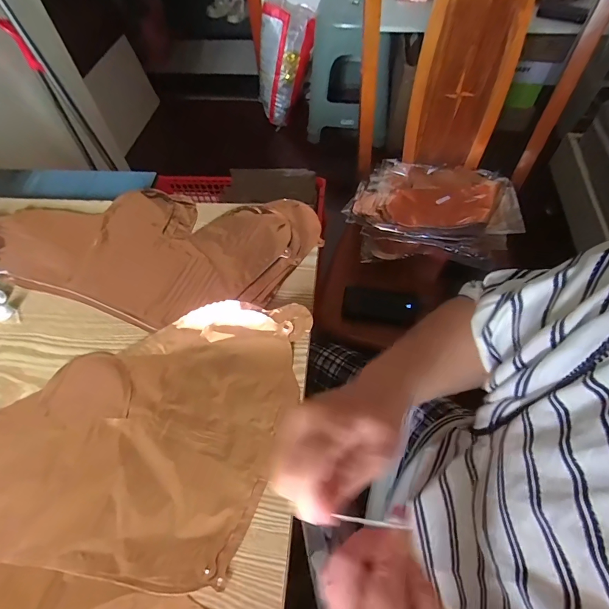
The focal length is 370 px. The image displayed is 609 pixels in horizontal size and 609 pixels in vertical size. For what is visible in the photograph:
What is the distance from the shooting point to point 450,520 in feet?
1.16

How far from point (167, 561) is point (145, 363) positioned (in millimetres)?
194

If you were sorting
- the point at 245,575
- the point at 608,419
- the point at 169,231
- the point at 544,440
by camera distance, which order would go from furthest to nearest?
the point at 169,231
the point at 245,575
the point at 544,440
the point at 608,419

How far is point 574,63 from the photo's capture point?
29.67 inches

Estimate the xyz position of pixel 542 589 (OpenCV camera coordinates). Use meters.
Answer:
(0.148, 0.177, 0.232)

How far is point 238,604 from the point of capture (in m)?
0.30

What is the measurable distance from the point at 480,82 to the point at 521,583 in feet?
3.51

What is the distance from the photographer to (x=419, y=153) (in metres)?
1.05

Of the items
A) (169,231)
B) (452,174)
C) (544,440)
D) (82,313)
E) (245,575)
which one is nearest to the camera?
(544,440)

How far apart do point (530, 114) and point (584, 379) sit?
2.62 metres

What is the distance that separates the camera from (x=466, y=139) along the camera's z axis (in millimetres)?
990

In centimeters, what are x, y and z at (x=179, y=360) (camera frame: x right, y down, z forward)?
(-14.0, 6.3, 41.9)

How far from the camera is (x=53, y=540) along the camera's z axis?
0.34m

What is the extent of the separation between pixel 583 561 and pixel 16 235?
708 mm

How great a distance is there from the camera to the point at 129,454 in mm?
369

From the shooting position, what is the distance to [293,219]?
0.53 meters

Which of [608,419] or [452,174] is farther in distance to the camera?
[452,174]

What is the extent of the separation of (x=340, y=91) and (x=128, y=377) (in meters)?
1.95

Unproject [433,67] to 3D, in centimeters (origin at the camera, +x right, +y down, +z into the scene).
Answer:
(31.0, -56.6, 89.3)

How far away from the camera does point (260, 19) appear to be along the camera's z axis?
6.141ft

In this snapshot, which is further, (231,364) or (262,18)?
(262,18)

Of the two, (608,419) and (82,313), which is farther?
(82,313)

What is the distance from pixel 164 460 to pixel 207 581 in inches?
4.35
